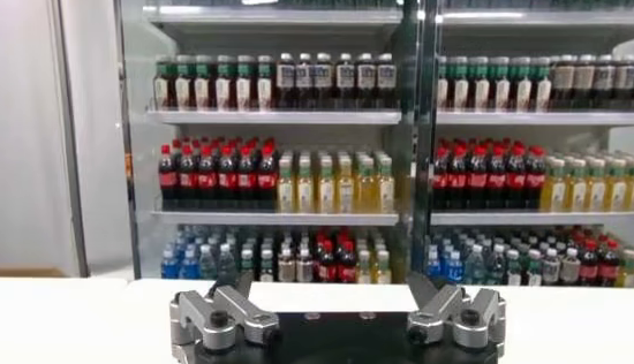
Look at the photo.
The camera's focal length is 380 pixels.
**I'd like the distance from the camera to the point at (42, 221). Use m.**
Roughly 2.025 m.

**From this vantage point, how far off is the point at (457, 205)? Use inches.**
54.9 in from the camera.

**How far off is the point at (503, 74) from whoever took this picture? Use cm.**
About 135.7 cm.

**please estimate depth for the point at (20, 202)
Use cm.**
200.5 cm, roughly.

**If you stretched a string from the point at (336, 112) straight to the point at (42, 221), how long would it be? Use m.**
Roughly 1.775 m in a straight line.

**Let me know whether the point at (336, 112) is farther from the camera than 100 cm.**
Yep.

